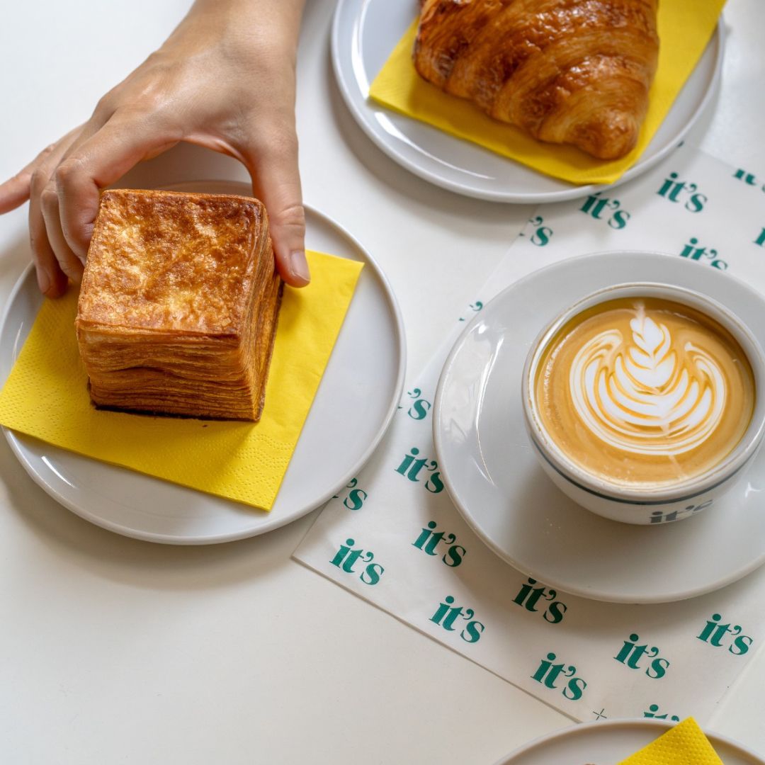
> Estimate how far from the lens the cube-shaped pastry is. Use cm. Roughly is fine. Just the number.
55
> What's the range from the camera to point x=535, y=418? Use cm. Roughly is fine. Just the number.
52
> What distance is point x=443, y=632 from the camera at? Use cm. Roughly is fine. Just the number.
56
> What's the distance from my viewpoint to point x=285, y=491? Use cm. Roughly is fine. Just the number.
57
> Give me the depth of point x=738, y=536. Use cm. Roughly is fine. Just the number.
54
